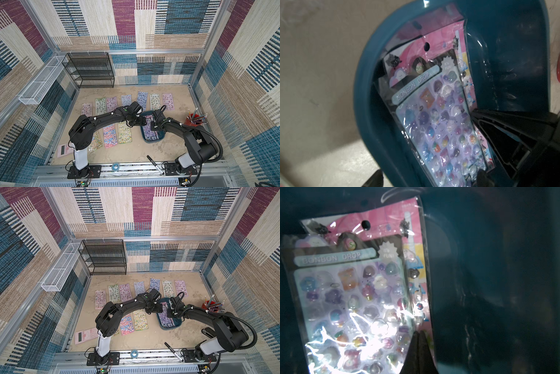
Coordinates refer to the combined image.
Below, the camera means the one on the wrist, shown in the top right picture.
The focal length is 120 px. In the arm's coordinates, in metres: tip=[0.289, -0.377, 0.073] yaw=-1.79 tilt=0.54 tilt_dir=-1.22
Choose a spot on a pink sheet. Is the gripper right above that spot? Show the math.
Pink sheet: pixel (432, 47)
Going straight down, the gripper lands at: (415, 151)
Error right in the image ~ 0.021 m
Error up in the image ~ 0.096 m
Image right, in the arm's axes = (cos(yaw), sin(yaw)) = (cos(-1.79), sin(-1.79)) = (-0.217, -0.976)
Image up, in the arm's axes = (-sin(yaw), cos(yaw)) = (0.976, -0.217)
Move = error right * image right + error up * image up = 0.021 * (-0.217, -0.976) + 0.096 * (0.976, -0.217) = (0.089, -0.041) m
New position = tip + move = (0.289, -0.377) + (0.089, -0.041) = (0.378, -0.418) m
Length of the move = sqrt(0.089**2 + (-0.041)**2) = 0.098 m
Lined up (within 0.02 m)? 0.098 >= 0.02, so no
